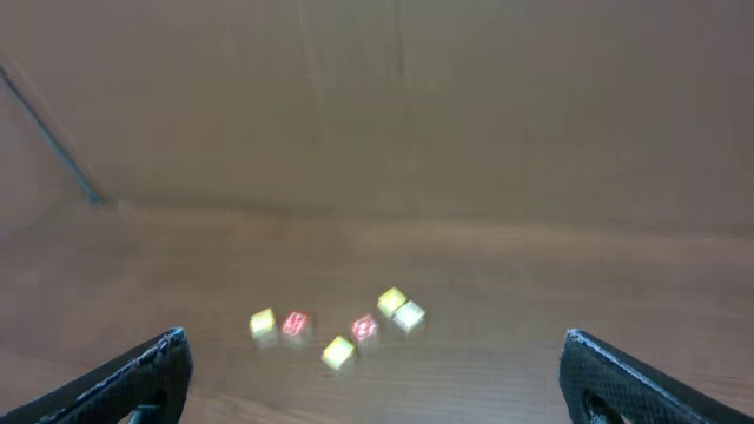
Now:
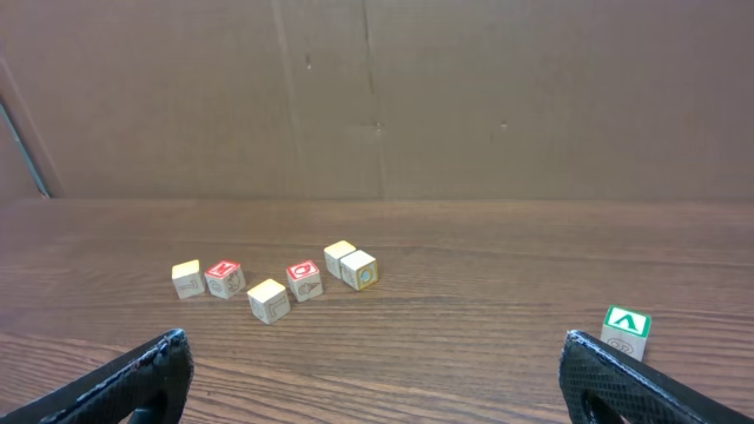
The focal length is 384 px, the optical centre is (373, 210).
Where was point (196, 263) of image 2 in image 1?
[269, 313]
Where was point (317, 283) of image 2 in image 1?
[376, 334]
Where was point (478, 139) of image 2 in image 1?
[510, 173]
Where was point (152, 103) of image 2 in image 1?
[189, 128]
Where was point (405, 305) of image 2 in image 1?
[452, 356]
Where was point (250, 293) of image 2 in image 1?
[325, 352]
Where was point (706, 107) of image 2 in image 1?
[733, 155]
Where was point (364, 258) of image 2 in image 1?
[415, 312]
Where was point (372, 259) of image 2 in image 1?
[422, 313]
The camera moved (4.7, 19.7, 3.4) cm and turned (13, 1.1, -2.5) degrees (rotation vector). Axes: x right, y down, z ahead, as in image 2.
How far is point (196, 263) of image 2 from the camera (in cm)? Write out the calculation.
In image 1: (269, 313)
Lens distortion: small
With the camera's turn undone = (269, 313) rotated by (-13, -1.1, 2.5) degrees = (244, 410)
Parallax in y = 410 - 263 = 147 px
Pixels from centre = 410 - 210 = 200 px
Depth = (focal length × move down - pixels from centre × move ahead) / parallax = (384 × 19.7 - 200 × 3.4) / 147 = (7564.8 - 680) / 147 = 6884.8 / 147 = 46.8 cm
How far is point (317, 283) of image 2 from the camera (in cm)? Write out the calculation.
In image 1: (376, 334)
Lens distortion: small
With the camera's turn undone = (376, 334) rotated by (-13, -1.1, 2.5) degrees = (360, 440)
Parallax in y = 440 - 283 = 157 px
Pixels from centre = 440 - 210 = 230 px
Depth = (focal length × move down - pixels from centre × move ahead) / parallax = (384 × 19.7 - 230 × 3.4) / 157 = (7564.8 - 782) / 157 = 6782.8 / 157 = 43.2 cm
